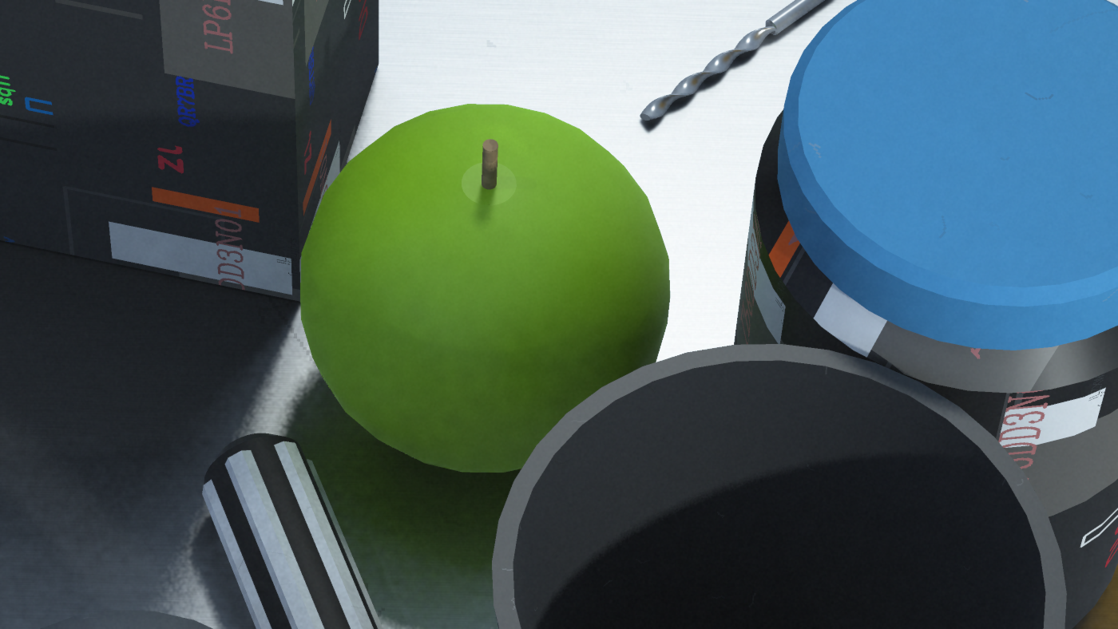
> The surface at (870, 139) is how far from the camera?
22.2 in
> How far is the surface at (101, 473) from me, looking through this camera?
25.7 in
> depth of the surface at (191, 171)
25.6 in
